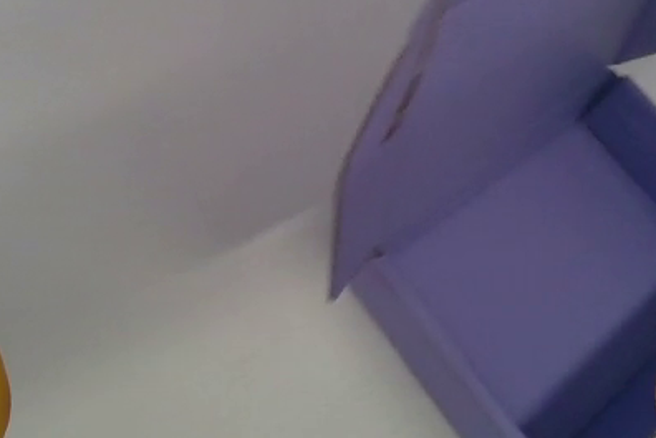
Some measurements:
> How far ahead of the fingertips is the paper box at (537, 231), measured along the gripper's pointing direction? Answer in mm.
173 mm
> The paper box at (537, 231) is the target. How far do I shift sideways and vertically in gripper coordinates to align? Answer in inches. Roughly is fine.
right: 4 in and down: 4 in
